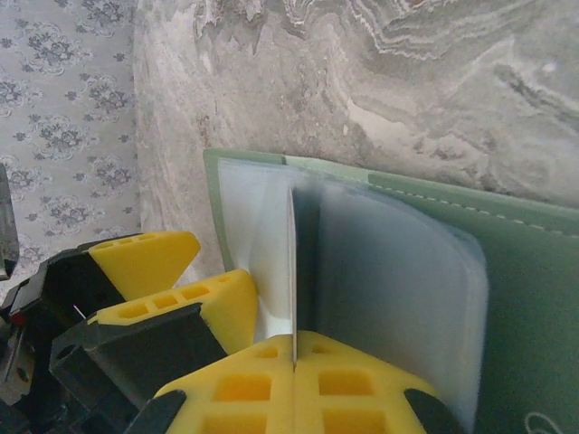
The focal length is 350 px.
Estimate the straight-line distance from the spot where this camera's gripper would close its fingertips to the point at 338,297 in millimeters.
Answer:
24

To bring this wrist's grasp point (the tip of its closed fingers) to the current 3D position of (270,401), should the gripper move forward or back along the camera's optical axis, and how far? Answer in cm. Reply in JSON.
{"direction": "back", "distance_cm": 3.3}

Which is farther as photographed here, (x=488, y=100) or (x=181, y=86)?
(x=181, y=86)

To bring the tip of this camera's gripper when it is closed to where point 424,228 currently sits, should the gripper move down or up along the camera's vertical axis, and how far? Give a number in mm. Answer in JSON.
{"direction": "up", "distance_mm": 33}

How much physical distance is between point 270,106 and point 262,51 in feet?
0.078

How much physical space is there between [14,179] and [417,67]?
585 mm

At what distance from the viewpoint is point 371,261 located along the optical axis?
3.73 inches

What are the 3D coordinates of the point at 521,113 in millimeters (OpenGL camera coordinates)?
(41, 18, -62)

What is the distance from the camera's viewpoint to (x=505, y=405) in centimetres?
6.9

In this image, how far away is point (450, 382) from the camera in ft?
0.238

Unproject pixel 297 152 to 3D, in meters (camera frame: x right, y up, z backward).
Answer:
(0.002, 0.024, -0.128)

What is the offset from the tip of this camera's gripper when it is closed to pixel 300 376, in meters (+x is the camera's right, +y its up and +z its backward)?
(0.001, 0.004, 0.025)

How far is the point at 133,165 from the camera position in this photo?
0.564 meters

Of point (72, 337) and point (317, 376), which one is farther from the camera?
point (72, 337)

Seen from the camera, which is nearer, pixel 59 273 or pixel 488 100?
pixel 488 100

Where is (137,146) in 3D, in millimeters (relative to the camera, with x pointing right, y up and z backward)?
(-214, 100, -492)

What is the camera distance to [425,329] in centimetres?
7.9

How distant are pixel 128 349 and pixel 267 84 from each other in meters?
0.110

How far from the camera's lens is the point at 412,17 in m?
0.080

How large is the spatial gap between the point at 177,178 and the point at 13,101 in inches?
13.44

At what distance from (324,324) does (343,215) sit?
0.039 metres

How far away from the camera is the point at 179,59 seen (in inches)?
10.19

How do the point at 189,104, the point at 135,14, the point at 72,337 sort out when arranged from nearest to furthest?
the point at 72,337 < the point at 189,104 < the point at 135,14

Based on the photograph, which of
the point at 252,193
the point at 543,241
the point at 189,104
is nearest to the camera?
the point at 543,241

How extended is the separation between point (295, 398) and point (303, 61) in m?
0.103

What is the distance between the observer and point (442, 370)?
0.244 feet

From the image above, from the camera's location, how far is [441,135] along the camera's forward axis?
7.6cm
